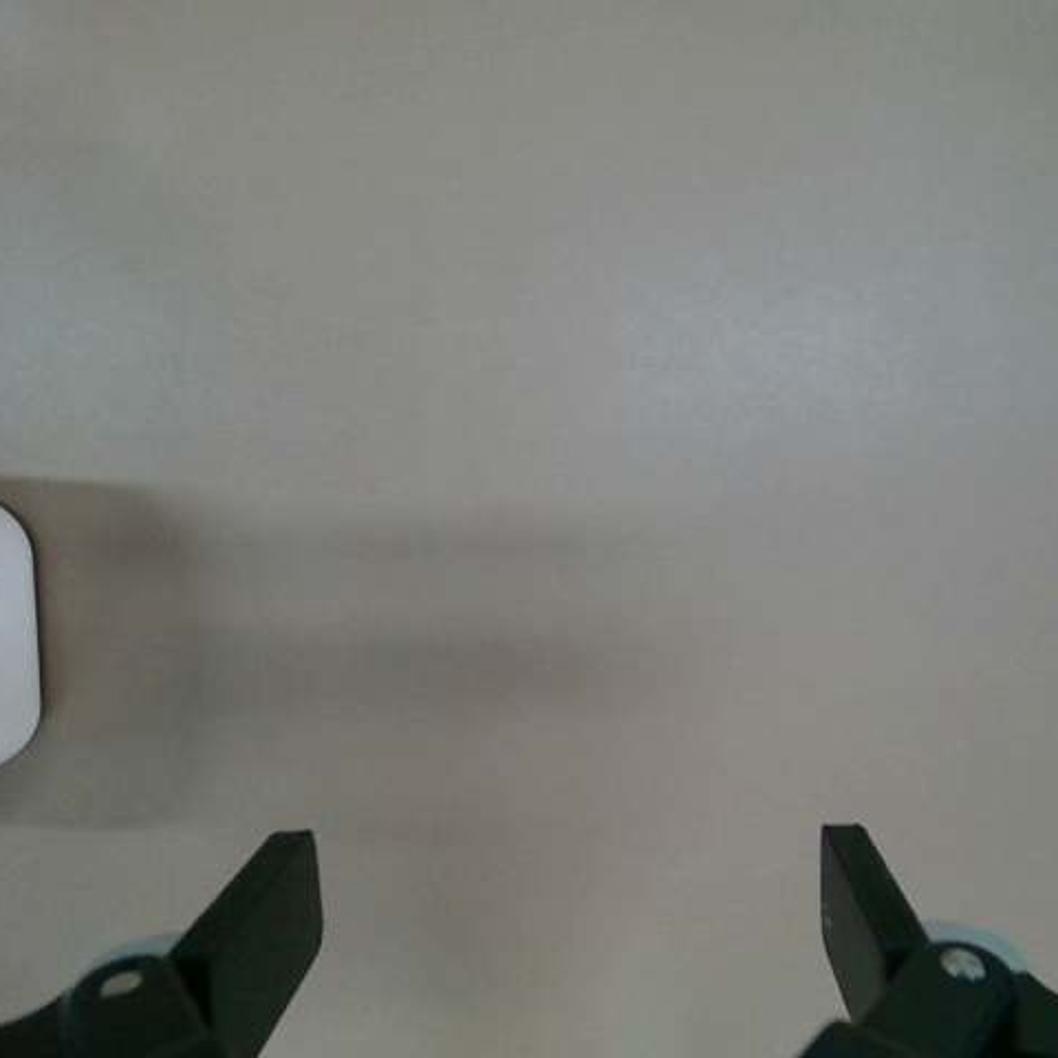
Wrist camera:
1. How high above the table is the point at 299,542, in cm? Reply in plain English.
Measured up from the table, the point at 299,542 is at 0.0 cm.
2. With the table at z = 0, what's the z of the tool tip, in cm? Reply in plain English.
The tool tip's height over the table is 44.2 cm.
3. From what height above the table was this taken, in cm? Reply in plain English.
The camera is 59.7 cm above the table.
